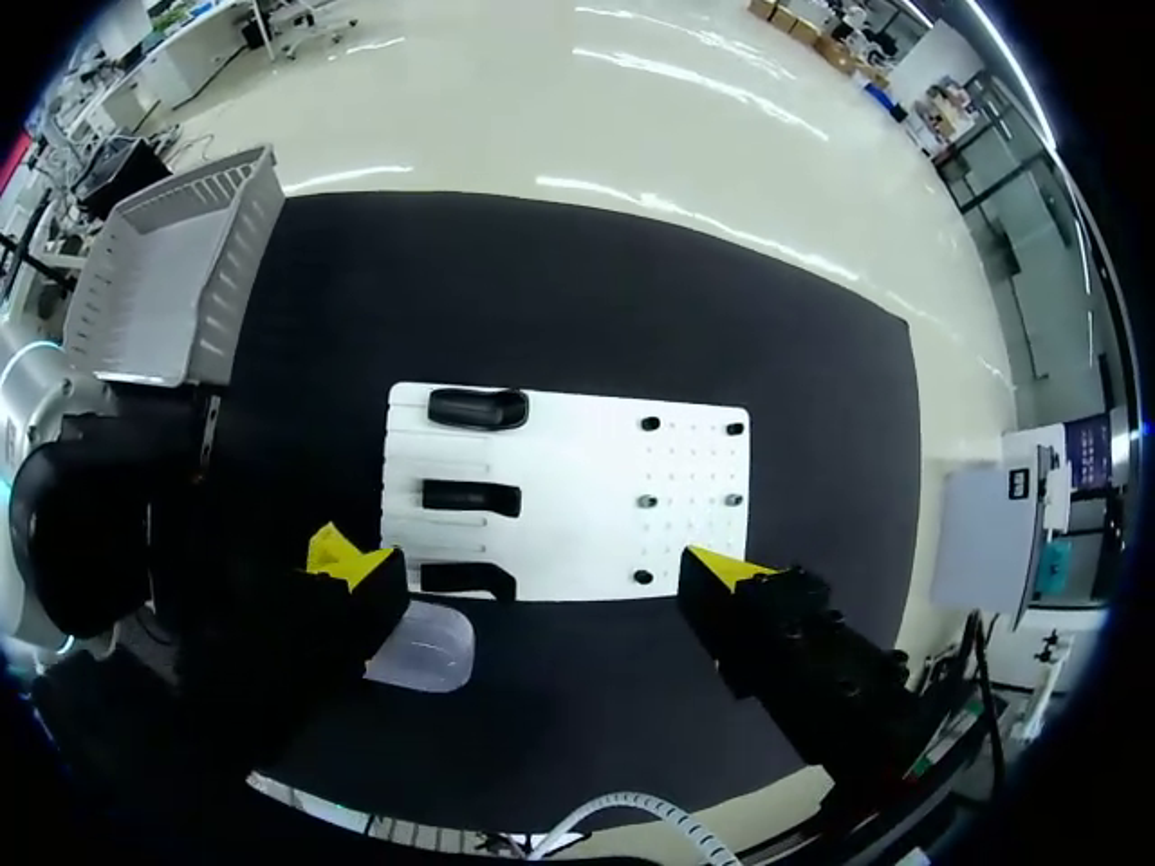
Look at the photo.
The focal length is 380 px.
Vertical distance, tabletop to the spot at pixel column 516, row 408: 38 millimeters
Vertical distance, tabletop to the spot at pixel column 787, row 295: 0 millimeters
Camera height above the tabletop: 282 millimeters
